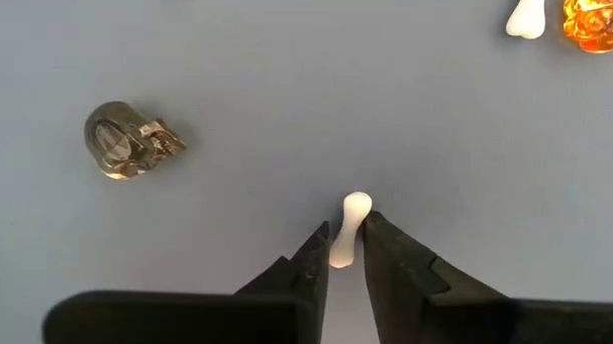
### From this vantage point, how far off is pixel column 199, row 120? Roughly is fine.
99 mm

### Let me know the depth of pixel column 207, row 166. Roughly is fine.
102 mm

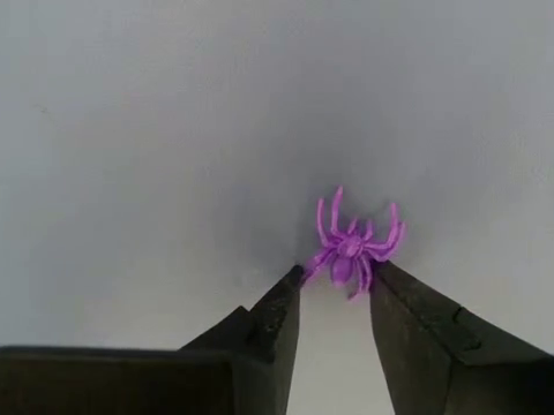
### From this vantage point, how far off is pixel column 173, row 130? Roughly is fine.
91 mm

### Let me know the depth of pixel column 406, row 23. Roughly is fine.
84 mm

